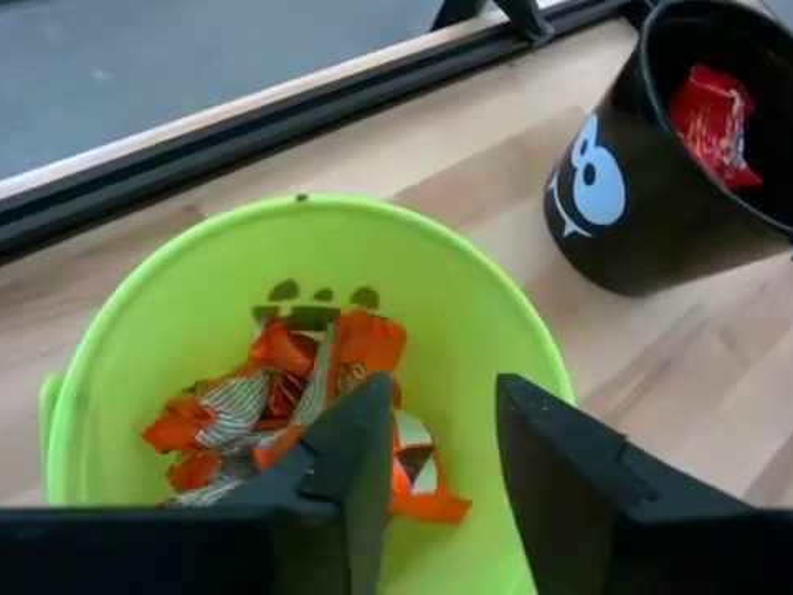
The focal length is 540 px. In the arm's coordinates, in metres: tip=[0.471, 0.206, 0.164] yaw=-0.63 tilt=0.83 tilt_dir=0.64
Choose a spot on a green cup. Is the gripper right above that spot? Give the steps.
Green cup: at (162, 314)
Where the gripper would land: (314, 482)
Gap right in the picture ≈ -0.065 m
Gap up in the picture ≈ 0.037 m
Picture right, in the arm's axes = (cos(yaw), sin(yaw)) = (cos(-0.63), sin(-0.63)) = (0.808, -0.589)
Picture up, in the arm's axes = (-sin(yaw), cos(yaw)) = (0.589, 0.808)
Move = gap right × picture right + gap up × picture up = -0.065 × (0.808, -0.589) + 0.037 × (0.589, 0.808) = (-0.031, 0.068) m
Goal = tip + move = (0.471, 0.206) + (-0.031, 0.068) = (0.440, 0.274) m
Length of the move = √((-0.031)² + 0.068²) = 0.075 m
Lined up (within 0.02 m)? 0.075 ≥ 0.02, so no
